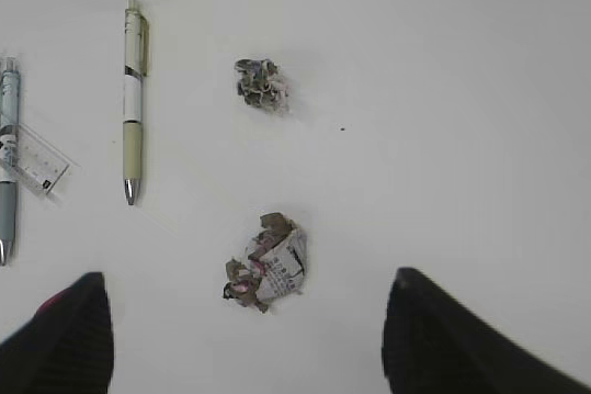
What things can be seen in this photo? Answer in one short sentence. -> There are two pens, a small clear plastic item, two crumpled scraps, a partly hidden red object and two dark gripper fingers on a white surface.
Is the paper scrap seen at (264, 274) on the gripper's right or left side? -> right
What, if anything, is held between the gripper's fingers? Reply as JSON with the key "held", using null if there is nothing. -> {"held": null}
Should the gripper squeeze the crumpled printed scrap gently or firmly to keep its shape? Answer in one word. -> Gently
